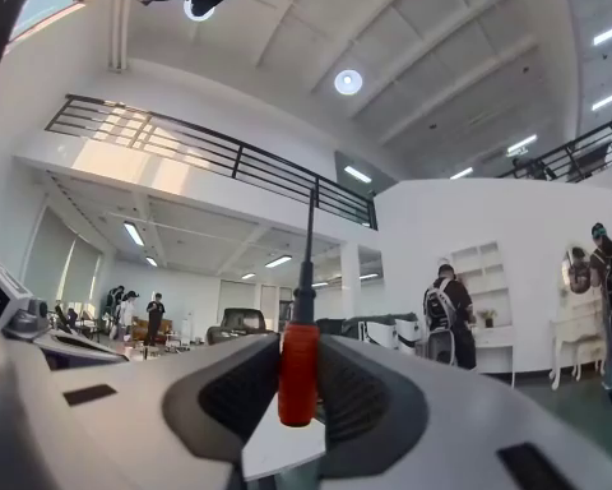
Input: Depth estimate for the point at [430, 144], please. [m]
Output: 5.11
Input: Estimate depth: the point at [327, 89]. [m]
Output: 4.17
Input: Measure the point at [341, 95] to the point at [463, 124], straight line. [m]
Output: 3.73
